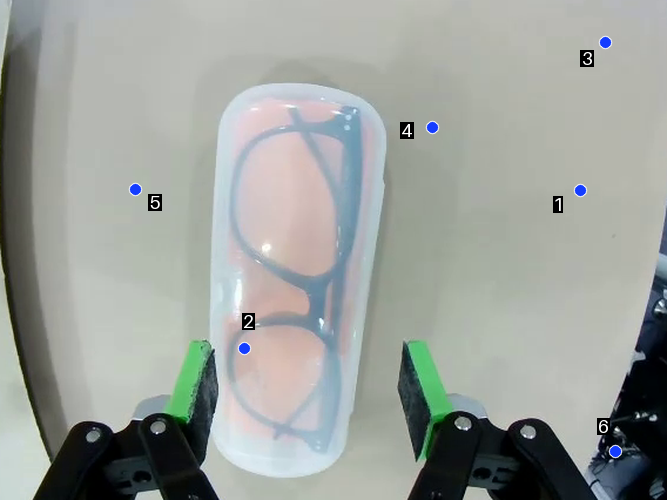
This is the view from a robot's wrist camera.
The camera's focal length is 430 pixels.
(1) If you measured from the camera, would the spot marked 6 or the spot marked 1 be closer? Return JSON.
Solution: {"answer": "spot marked 1"}
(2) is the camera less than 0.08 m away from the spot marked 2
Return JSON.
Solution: {"answer": false}
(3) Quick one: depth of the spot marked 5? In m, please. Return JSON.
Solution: {"answer_m": 0.172}
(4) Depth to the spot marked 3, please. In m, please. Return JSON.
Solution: {"answer_m": 0.166}
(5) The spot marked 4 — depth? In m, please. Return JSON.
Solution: {"answer_m": 0.174}
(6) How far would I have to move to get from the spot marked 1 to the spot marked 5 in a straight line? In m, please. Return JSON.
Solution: {"answer_m": 0.209}
